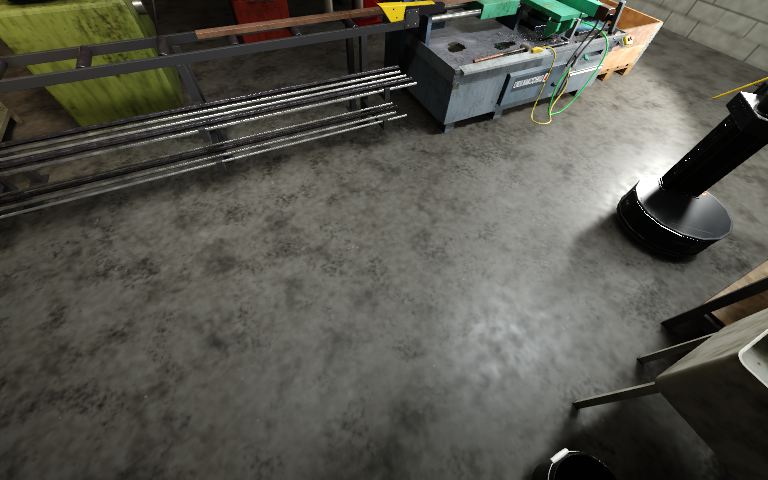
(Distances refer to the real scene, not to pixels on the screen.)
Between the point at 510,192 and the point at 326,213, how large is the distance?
145.7cm

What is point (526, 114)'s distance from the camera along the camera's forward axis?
9.872 ft

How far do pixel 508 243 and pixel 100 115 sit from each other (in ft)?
11.31

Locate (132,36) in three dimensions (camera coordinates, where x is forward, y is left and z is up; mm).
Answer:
(2207, 1879, 1521)

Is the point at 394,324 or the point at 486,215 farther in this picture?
the point at 486,215

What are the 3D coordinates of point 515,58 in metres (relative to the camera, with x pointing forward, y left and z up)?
(2.390, -1.064, 1.469)

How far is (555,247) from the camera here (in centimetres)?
206.8

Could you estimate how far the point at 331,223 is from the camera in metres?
2.11

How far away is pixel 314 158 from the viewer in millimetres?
2498

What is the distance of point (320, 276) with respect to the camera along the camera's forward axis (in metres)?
1.86

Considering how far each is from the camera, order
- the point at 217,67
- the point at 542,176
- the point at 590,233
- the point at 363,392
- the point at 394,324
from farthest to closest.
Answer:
the point at 217,67
the point at 542,176
the point at 590,233
the point at 394,324
the point at 363,392

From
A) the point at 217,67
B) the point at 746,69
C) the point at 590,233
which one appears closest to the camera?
the point at 590,233

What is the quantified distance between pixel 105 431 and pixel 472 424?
1721 millimetres

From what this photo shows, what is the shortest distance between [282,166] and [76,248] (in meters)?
1.43

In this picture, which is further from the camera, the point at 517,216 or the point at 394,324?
the point at 517,216

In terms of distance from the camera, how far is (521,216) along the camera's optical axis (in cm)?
221.9

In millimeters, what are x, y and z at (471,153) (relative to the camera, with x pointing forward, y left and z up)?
(2619, -776, 767)

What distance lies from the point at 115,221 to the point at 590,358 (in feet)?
10.28

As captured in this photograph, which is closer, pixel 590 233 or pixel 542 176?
pixel 590 233

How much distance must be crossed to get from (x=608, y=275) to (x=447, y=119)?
171.5 cm

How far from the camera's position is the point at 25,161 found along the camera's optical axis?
1602 mm

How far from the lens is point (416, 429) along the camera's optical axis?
4.653 feet

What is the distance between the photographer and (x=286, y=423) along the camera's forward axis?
1411mm
